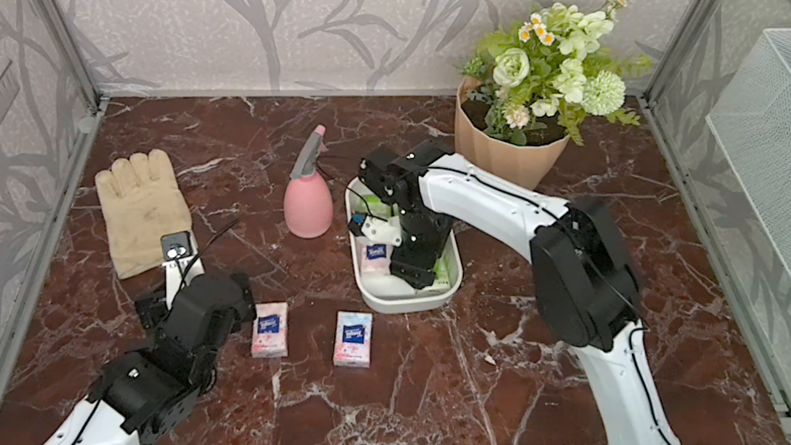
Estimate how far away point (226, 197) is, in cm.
107.5
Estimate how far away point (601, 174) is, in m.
1.105
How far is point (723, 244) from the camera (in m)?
1.061
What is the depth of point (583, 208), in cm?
58.5
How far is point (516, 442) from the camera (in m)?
0.808
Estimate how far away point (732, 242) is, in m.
1.046
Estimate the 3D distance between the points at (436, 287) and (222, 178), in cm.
44.0
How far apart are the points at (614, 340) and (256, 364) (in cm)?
51.2
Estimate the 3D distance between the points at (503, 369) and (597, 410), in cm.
22.3
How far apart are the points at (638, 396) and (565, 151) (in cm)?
44.0
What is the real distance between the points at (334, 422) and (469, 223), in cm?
36.4
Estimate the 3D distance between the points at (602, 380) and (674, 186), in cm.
61.7
